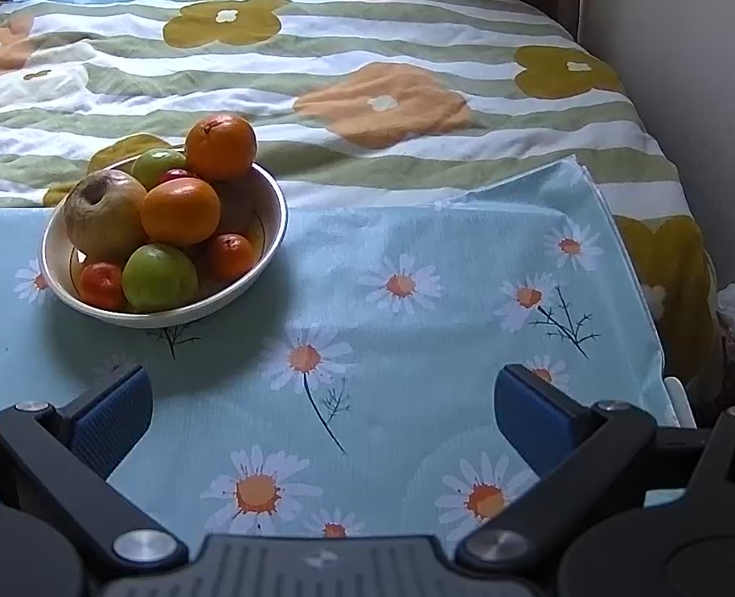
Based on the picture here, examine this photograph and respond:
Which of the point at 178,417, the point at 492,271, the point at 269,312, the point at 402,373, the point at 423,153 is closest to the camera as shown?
the point at 178,417

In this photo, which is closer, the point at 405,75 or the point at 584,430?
the point at 584,430

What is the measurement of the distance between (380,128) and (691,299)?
20.69 inches

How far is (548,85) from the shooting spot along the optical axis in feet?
3.347

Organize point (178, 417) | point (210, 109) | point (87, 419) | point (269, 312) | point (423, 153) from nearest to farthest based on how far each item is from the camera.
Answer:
point (87, 419), point (178, 417), point (269, 312), point (423, 153), point (210, 109)

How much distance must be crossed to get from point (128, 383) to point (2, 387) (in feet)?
1.110

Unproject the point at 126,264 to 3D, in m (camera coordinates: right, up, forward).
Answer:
(-0.181, 0.023, 0.428)

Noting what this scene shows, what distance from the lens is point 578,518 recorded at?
0.067m

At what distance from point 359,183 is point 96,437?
752 millimetres

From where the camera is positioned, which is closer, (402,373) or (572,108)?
(402,373)

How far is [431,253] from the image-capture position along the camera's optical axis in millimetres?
480

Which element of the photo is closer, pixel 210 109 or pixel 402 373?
pixel 402 373

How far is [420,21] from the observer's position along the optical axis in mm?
1185

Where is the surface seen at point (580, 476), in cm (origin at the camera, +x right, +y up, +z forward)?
(2.9, -2.4, 7.5)

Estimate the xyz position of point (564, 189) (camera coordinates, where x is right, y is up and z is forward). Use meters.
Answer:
(0.182, 0.097, 0.527)

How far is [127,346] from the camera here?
40.7 cm

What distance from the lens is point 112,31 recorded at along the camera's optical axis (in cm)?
112.8

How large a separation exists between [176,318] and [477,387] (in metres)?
0.207

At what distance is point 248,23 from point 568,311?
99.7cm

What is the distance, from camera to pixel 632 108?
0.920 metres

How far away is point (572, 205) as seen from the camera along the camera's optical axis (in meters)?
0.516

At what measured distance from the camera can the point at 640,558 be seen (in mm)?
56

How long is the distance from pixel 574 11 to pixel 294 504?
1511 mm
